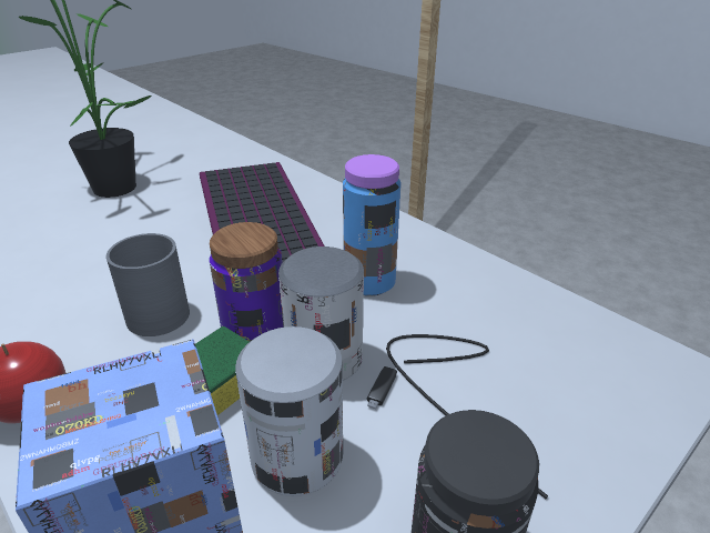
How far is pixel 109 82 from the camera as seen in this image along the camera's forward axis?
132.6 cm

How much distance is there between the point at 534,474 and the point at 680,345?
33.5 cm

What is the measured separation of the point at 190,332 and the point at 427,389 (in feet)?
0.823

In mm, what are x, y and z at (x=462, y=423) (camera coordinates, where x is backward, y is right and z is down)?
(-344, 67, 98)

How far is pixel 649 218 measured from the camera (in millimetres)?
2502

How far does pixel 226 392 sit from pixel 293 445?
0.392 ft

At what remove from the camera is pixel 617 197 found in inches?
105.35

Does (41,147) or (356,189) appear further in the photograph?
(41,147)

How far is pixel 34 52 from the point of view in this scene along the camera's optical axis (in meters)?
1.573

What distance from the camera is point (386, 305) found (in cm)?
61.0

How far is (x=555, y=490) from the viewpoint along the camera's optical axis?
0.421m

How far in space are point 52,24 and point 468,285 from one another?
60.3cm

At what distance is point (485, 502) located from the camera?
0.987 ft

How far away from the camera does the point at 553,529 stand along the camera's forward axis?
39.6cm

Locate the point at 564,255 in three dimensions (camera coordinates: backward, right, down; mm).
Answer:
(-2238, 851, -43)

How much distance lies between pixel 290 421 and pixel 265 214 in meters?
0.427

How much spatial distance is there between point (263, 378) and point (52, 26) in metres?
0.584

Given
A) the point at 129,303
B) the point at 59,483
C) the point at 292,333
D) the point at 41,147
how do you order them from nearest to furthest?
the point at 59,483
the point at 292,333
the point at 129,303
the point at 41,147

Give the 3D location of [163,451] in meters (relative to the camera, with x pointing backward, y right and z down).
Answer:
(-0.218, -0.076, 0.073)

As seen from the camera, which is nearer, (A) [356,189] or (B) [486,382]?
(B) [486,382]

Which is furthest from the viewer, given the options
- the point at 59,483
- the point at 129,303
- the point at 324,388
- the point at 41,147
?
the point at 41,147

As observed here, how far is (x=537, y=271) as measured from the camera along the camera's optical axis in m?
2.144
